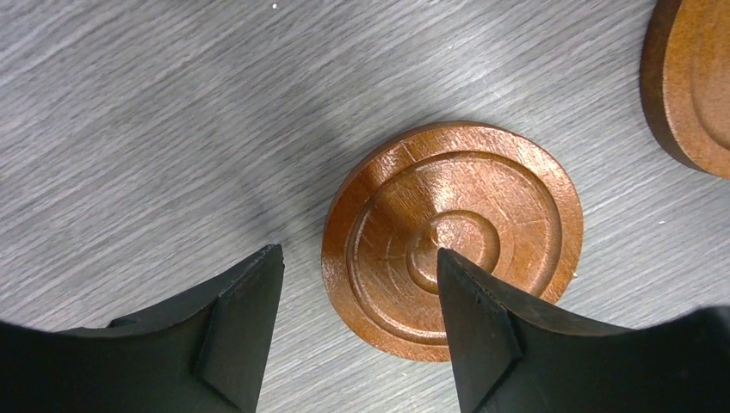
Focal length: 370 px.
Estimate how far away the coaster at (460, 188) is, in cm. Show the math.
Real size ≈ 10.7 cm
Edge pixels: (330, 298), (564, 171)
Size in pixels = √((564 - 330)² + (298 - 171)²) = 266 px
Depth = focal length × real size / size in pixels = 370 × 10.7 / 266 = 14.9 cm
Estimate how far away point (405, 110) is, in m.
0.14
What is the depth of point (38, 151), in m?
0.14
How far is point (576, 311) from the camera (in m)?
0.18
